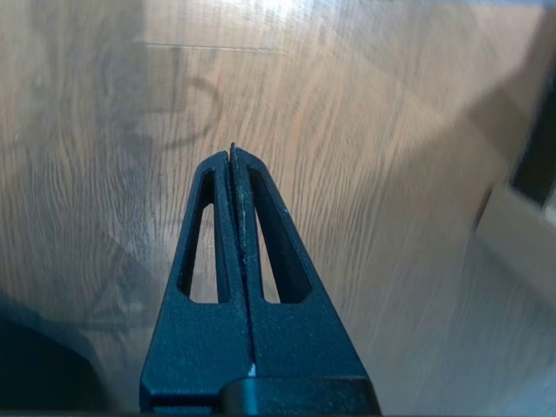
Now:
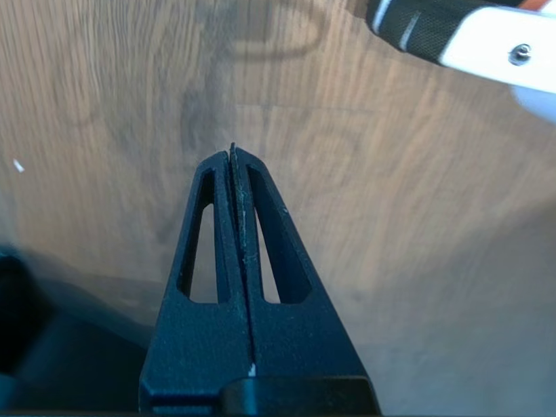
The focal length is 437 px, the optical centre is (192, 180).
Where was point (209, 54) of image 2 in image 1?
out of view
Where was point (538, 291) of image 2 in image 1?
[430, 237]
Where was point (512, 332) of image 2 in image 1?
[414, 286]
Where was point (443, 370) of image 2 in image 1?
[359, 338]
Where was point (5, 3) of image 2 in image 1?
out of view
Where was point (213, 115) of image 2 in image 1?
[126, 57]
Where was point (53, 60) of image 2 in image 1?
out of view
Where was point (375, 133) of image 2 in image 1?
[276, 74]
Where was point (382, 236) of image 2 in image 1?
[291, 185]
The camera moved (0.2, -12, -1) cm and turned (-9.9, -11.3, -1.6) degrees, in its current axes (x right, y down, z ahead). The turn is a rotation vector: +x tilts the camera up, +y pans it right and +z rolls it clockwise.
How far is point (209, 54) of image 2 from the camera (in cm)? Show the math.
In image 1: out of view, so can't triangulate
Depth: about 35.0 cm
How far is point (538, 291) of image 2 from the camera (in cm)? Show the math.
In image 1: (430, 237)
Lens distortion: too large to triangulate
Depth: about 43.8 cm
